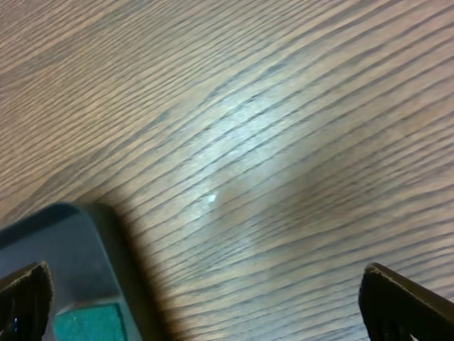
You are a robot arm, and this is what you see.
offset fingertips→the green sponge, gripper frame, all three axes
Left 8.6 cm, down 14.3 cm and forward 9.7 cm.
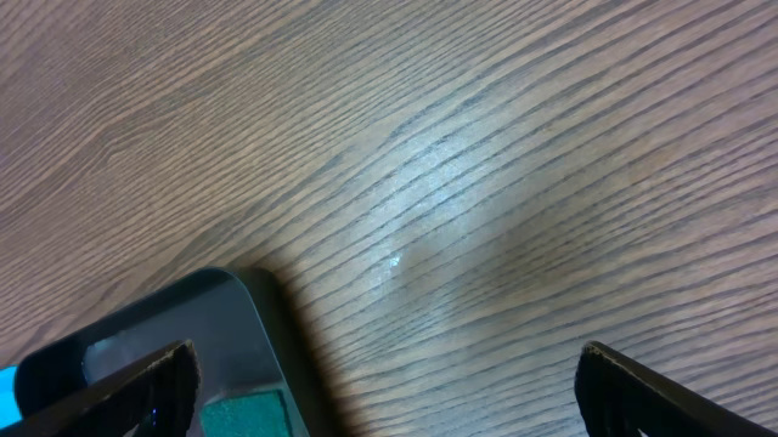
offset fingertips→the green sponge, gripper frame, all three axes
Left 8.7 cm, down 14.4 cm and forward 9.8 cm.
